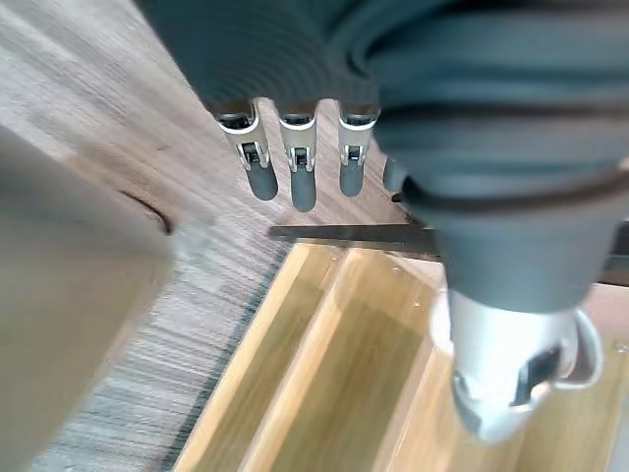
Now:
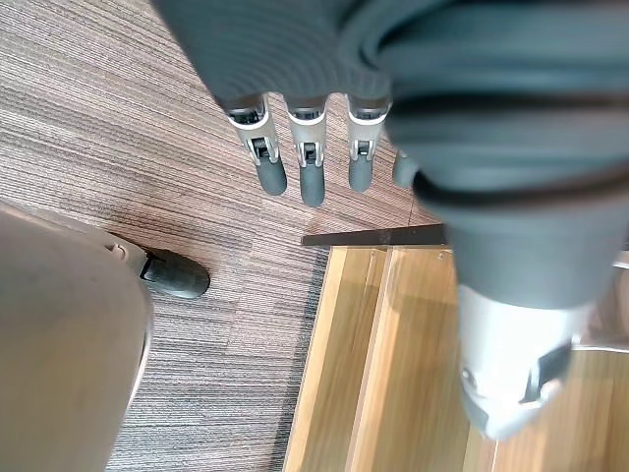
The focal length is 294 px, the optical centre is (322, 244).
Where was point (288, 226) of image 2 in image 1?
[258, 213]
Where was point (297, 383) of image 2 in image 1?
[218, 376]
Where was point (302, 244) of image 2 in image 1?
[267, 234]
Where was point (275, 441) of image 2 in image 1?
[178, 434]
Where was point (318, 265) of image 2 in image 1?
[277, 259]
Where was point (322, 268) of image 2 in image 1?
[280, 264]
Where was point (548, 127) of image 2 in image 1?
on the gripper
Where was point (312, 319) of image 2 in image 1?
[254, 312]
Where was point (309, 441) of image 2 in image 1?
[213, 438]
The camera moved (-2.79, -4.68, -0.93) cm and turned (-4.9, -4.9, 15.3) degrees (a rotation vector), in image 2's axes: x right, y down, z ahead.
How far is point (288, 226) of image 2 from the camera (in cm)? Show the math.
Same point in image 1: (258, 213)
Lens distortion: small
Corrected for the turn = (258, 213) rotated by (4.9, 4.9, -15.3) degrees = (274, 203)
Disparity in y = 203 - 226 = -23 px
Pixels from centre = 203 - 244 = -41 px
Depth = (focal length * move down - pixels from centre * move ahead) / disparity = (294 * (-4.68) - (-41) * (-0.93)) / (-23) = (-1375.92 - 38.13) / (-23) = -1414.05 / (-23) = 61.5 cm
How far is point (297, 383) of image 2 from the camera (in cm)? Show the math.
Same point in image 1: (218, 376)
Lens distortion: small
Corrected for the turn = (218, 376) rotated by (4.9, 4.9, -15.3) degrees = (281, 363)
Disparity in y = 363 - 383 = -20 px
Pixels from centre = 363 - 244 = 119 px
Depth = (focal length * move down - pixels from centre * move ahead) / disparity = (294 * (-4.68) - 119 * (-0.93)) / (-20) = (-1375.92 - (-110.67)) / (-20) = -1265.25 / (-20) = 63.3 cm
